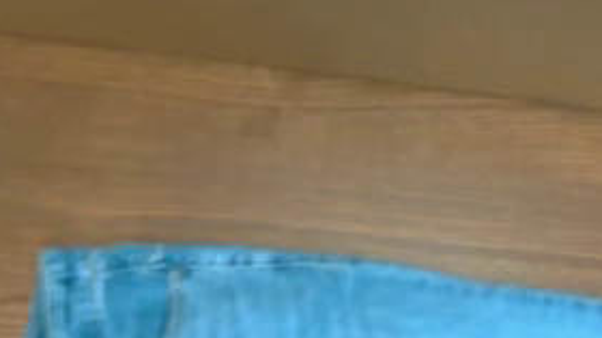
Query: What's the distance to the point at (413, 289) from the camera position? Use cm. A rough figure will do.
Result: 60 centimeters.
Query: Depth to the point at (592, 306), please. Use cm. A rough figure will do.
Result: 61 centimeters.
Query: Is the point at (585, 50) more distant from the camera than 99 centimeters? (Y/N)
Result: N.
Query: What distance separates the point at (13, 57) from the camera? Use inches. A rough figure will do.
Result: 26 inches.
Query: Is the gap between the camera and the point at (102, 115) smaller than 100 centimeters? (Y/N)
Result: Y.
